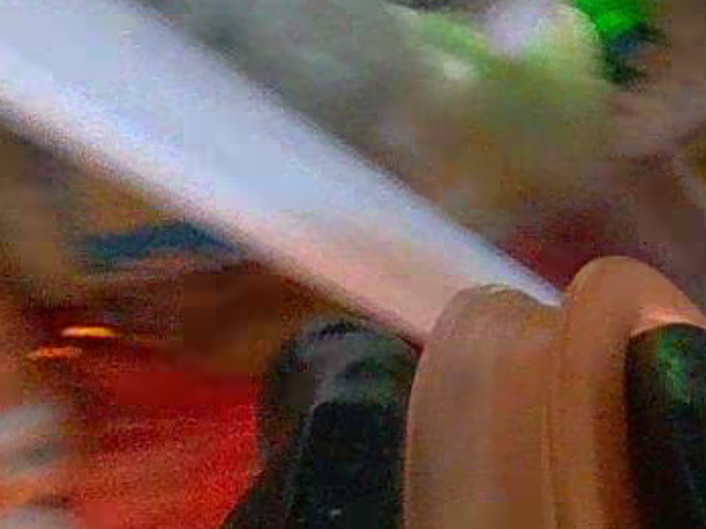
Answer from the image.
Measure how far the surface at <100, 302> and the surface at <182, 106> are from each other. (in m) 0.197
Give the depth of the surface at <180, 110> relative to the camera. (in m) 0.126
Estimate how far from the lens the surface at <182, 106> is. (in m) 0.127
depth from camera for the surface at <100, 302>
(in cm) 30.9
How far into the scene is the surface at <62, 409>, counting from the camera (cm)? 29.6
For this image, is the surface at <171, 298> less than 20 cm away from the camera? No.
